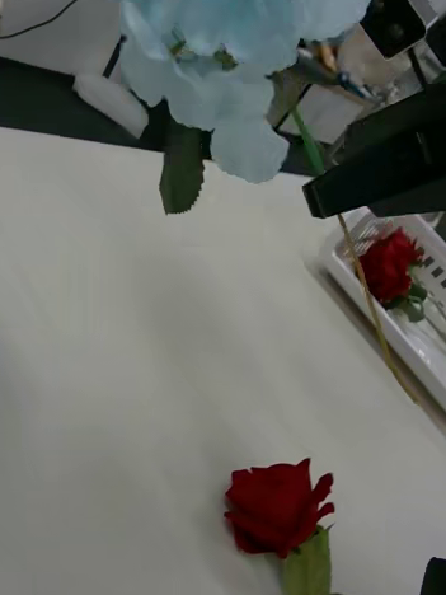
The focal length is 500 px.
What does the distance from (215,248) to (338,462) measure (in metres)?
0.301

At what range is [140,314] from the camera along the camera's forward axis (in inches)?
19.01

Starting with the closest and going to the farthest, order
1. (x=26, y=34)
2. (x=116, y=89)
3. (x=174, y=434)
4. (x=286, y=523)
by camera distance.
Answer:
1. (x=286, y=523)
2. (x=174, y=434)
3. (x=26, y=34)
4. (x=116, y=89)

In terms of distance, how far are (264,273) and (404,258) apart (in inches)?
12.09

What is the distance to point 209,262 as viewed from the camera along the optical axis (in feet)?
2.031

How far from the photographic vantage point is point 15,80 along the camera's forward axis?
81.31 inches

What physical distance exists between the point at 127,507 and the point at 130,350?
0.476ft

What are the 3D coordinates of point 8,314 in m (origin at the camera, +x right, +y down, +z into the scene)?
(-0.171, 0.014, 0.388)

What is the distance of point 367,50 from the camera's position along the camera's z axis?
2703 millimetres

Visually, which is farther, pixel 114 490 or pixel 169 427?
pixel 169 427

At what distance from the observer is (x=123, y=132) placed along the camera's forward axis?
7.687 feet

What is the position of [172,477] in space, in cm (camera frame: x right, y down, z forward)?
(-4.0, 14.1, 38.1)

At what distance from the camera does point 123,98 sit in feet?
7.616

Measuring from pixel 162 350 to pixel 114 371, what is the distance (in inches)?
2.50

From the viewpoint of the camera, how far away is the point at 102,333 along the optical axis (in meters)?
0.436

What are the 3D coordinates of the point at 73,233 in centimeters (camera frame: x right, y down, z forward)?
(-15.1, -6.4, 50.1)

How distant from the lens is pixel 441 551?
1.720 feet

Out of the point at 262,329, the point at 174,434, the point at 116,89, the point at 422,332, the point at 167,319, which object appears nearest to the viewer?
the point at 174,434

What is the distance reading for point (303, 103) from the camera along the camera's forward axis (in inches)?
144.85

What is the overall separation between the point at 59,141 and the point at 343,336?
1.478ft

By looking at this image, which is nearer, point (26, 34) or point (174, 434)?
point (174, 434)

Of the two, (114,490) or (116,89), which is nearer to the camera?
(114,490)

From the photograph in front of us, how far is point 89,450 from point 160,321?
17.0 cm
